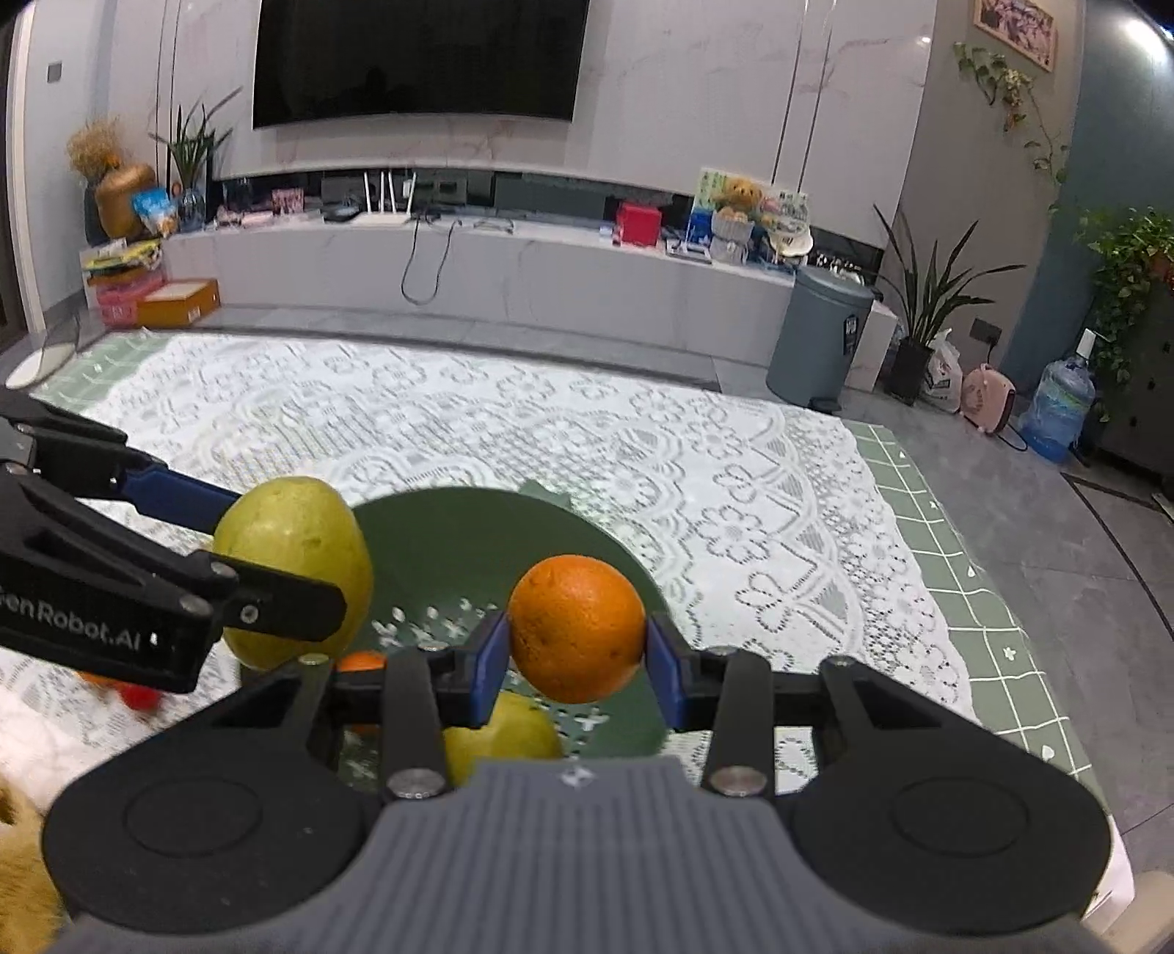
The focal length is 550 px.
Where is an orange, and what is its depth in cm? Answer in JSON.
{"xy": [577, 614], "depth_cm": 14.4}
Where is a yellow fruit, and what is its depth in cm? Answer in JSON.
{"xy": [295, 525], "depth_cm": 15.7}
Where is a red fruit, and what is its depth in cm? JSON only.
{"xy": [136, 697], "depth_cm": 21.8}
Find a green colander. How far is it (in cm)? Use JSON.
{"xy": [450, 551], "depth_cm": 30.9}
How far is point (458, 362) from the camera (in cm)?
60.1
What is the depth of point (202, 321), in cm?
164.0
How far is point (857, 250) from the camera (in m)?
1.704
